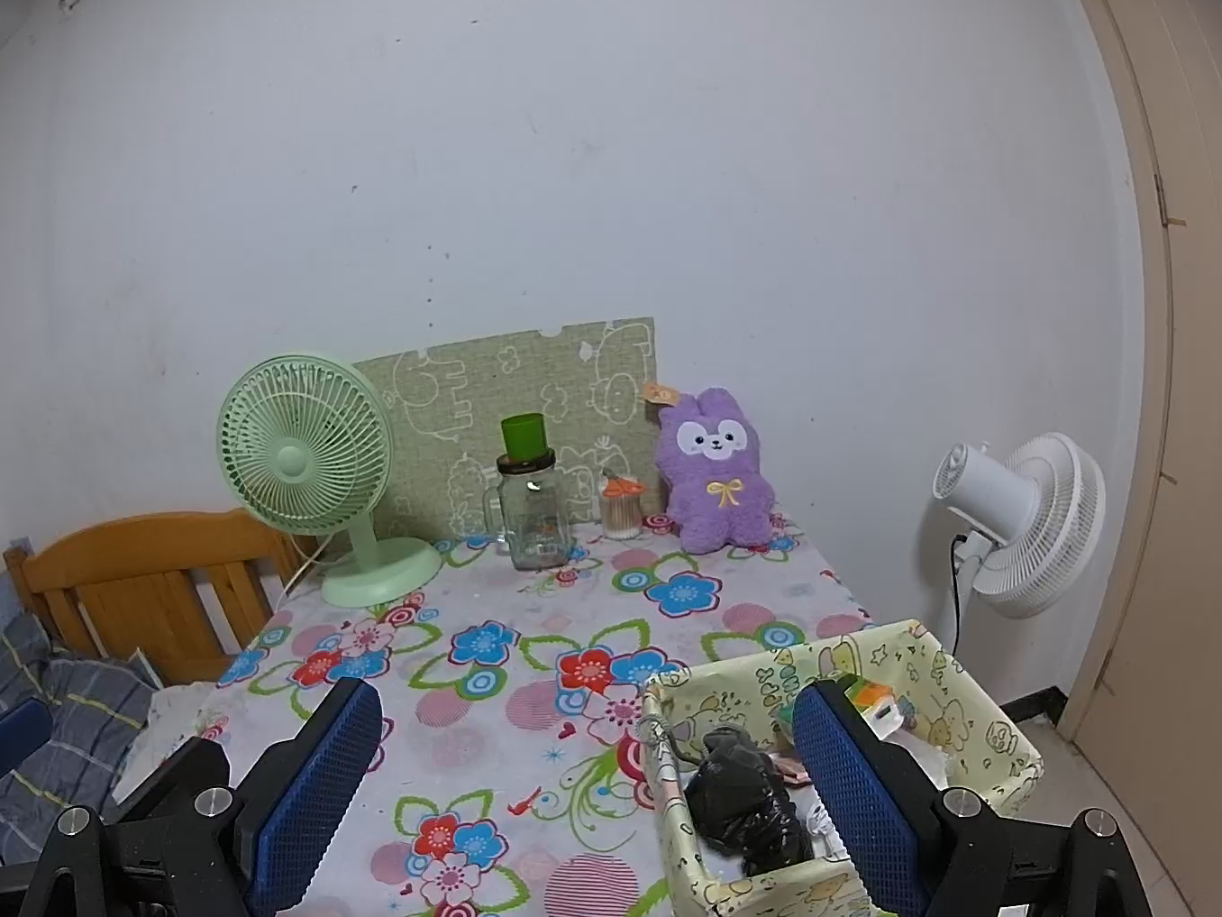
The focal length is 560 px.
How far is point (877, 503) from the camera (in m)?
0.810
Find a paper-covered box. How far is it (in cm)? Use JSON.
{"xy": [986, 728], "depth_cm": 23.8}
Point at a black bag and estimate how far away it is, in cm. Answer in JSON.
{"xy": [744, 804], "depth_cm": 25.1}
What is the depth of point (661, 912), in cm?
26.5
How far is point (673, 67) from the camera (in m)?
0.556
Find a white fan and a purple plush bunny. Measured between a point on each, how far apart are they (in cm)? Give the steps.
White fan: pixel (1024, 525), depth ≈ 60.9 cm
Purple plush bunny: pixel (712, 474), depth ≈ 66.2 cm
Difference across the image ≈ 47.3 cm
Depth difference = 66.2 - 60.9 = 5.3 cm
Total distance = sqrt(difference across the image^2 + depth difference^2) = sqrt(47.3^2 + 5.3^2) = 47.6 cm
